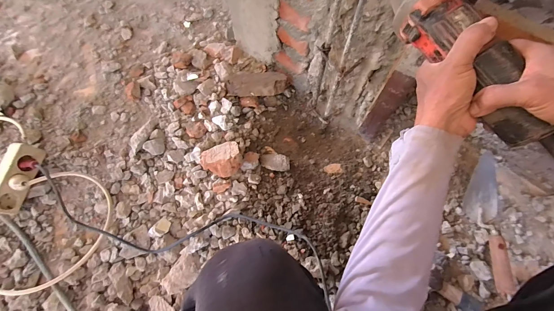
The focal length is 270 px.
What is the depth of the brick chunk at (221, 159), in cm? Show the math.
Edge pixels: (199, 159), (242, 159)
True size ≈ 10.0 cm
Apparent size = 242 - 199 = 43 px
Distance from the camera = focal length * true size / apparent size = 270 * 10.0 / 43 = 62.8 cm
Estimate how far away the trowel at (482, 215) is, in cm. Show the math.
Edge pixels: (484, 151), (508, 296)
True size ≈ 34.3 cm
Apparent size = sqrt((508 - 484)^2 + (296 - 151)^2) = 147 px
Distance from the camera = focal length * true size / apparent size = 270 * 34.3 / 147 = 63.0 cm
